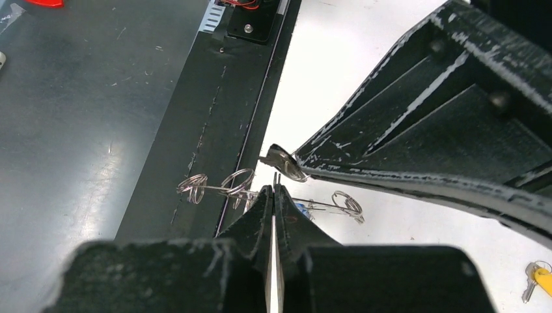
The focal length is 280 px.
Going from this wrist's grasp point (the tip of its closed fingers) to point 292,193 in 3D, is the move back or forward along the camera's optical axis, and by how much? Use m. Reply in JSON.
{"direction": "forward", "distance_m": 0.246}

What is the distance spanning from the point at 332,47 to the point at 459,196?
413mm

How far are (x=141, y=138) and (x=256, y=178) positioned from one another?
18.1cm

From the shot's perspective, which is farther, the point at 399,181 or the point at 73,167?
the point at 73,167

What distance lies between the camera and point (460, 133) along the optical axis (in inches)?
3.74

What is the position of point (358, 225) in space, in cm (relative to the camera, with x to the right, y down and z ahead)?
(11.3, 9.1, 38.6)

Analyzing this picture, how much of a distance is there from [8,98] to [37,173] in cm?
13.5

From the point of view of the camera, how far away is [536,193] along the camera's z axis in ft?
0.243

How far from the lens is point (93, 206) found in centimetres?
39.0

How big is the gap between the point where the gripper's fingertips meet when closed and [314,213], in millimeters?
253

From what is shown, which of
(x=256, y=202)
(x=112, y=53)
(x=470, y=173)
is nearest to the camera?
(x=470, y=173)

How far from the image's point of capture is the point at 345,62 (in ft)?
1.471

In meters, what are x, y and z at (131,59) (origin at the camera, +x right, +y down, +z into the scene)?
(-0.233, -0.159, 0.446)

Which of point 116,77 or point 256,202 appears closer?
point 256,202

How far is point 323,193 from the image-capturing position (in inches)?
15.59

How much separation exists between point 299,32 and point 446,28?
1.321 feet

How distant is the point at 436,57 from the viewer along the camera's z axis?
0.107 meters

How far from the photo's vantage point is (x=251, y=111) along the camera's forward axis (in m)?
0.426

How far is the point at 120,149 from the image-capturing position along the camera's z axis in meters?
0.410

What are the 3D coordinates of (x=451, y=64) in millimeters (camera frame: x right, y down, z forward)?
(64, -34, 101)

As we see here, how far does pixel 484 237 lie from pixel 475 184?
0.390m

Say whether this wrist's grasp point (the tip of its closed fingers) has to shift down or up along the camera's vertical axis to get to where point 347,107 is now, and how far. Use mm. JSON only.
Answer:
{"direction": "up", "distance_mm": 40}

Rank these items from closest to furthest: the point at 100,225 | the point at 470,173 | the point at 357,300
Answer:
the point at 357,300, the point at 470,173, the point at 100,225

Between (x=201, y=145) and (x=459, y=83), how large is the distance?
0.360 meters

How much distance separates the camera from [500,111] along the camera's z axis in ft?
0.288

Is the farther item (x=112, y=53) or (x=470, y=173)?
(x=112, y=53)

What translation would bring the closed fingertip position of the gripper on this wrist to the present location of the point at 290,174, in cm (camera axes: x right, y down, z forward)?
(0.9, -1.0, 0.0)
